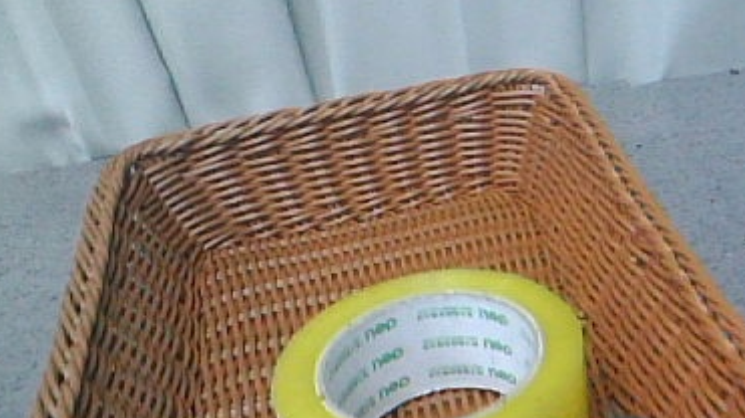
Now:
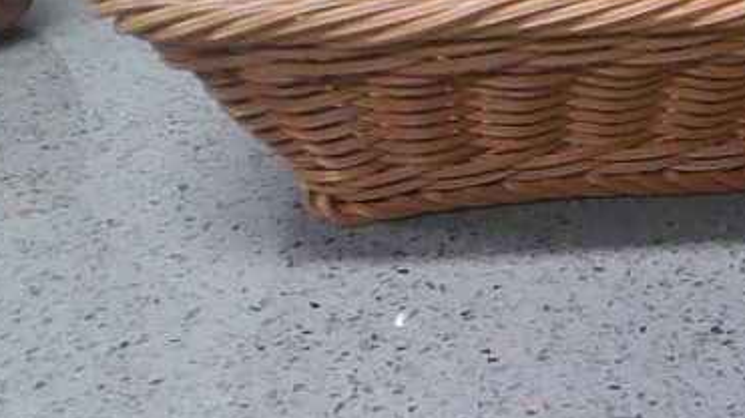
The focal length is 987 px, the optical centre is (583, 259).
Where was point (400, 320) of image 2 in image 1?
out of view
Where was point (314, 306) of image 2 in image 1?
out of view
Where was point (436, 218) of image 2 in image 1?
out of view
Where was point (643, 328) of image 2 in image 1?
out of view
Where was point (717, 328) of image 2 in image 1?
out of view
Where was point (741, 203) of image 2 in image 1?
out of view
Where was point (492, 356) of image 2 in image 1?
out of view
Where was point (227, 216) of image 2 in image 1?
out of view
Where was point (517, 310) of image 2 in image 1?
out of view
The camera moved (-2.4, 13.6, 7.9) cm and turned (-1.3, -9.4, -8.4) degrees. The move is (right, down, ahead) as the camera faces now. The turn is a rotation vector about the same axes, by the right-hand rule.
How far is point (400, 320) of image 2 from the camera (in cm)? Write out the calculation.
Match in image 1: out of view, so can't triangulate
Depth by eye ≈ 21.8 cm
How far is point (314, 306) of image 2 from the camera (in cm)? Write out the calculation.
Match in image 1: out of view, so can't triangulate
Depth by eye ≈ 22.3 cm
